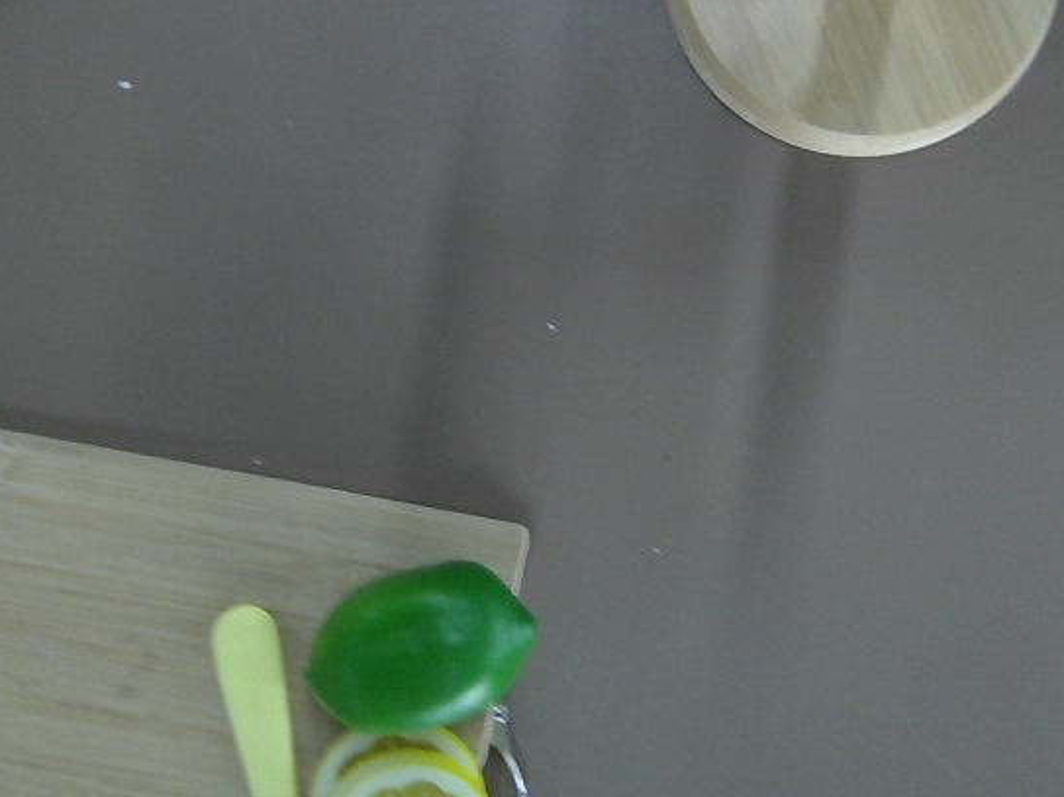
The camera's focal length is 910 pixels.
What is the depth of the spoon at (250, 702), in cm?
30.3
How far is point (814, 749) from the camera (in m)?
0.333
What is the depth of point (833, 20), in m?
0.333
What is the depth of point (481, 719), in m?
0.314
